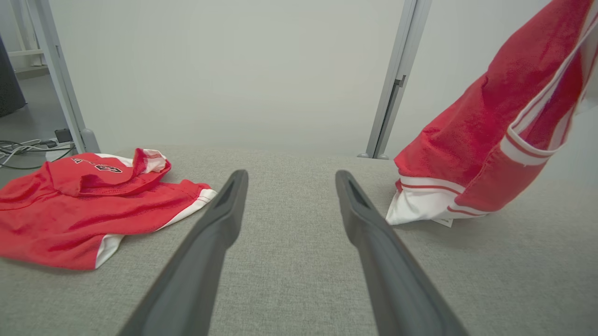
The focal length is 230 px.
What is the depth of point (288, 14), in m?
0.603
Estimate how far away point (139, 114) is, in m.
0.753
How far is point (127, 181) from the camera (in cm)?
30.1
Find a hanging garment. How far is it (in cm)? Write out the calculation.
Position in the image: (486, 134)
Opposite edges: (468, 88), (546, 163)
Apparent size = sqrt((546 - 468)^2 + (163 - 88)^2) = 108 px
Actual size: about 10.0 cm
Depth = focal length * actual size / apparent size = 230 * 10.0 / 108 = 21.3 cm
